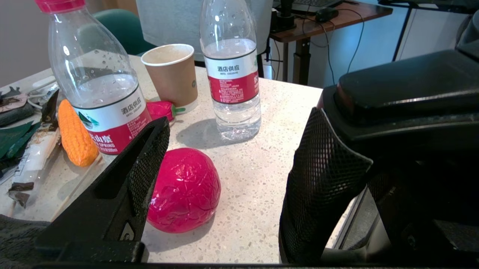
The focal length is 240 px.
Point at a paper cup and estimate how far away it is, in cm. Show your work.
Location: (172, 73)
Edges: (152, 81), (195, 77)
Span in the image = √((195 - 152)² + (81 - 77)²) = 43 px
Real span ≈ 6.6 cm
Depth = focal length · real span / span in the image = 240 · 6.6 / 43 = 36.8 cm
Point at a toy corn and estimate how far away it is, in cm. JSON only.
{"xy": [75, 136], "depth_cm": 32.0}
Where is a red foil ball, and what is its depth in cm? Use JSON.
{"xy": [185, 190], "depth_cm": 20.3}
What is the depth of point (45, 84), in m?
0.441
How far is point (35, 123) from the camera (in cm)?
37.0
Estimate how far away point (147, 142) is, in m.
0.103
